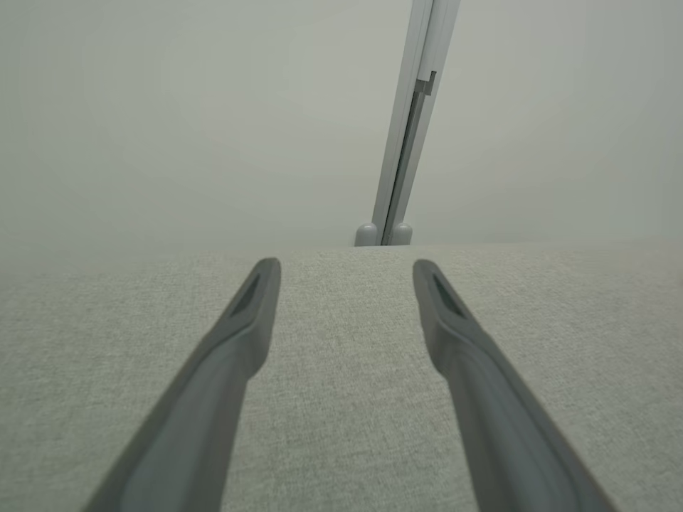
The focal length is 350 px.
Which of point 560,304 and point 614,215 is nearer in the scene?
point 560,304

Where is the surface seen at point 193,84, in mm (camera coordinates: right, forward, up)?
(-195, 457, 226)

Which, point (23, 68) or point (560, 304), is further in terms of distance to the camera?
point (23, 68)

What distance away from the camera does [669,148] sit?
68.0cm

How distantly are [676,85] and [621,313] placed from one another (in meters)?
0.65

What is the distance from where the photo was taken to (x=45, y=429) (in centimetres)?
15.4

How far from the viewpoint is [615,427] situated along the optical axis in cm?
17.5

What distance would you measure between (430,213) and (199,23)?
1.523ft

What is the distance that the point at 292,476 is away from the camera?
0.477ft

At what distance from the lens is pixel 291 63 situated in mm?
465

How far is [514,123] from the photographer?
0.58m

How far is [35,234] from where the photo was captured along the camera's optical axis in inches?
20.56

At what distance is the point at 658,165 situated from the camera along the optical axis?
2.288 ft

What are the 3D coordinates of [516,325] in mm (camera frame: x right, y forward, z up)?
(123, 240, -49)

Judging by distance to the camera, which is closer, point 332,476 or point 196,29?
point 332,476

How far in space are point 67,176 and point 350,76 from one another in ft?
1.38

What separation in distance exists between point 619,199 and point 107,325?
3.053 feet

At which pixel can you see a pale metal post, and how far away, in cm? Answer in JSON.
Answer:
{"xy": [412, 128], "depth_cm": 56.3}
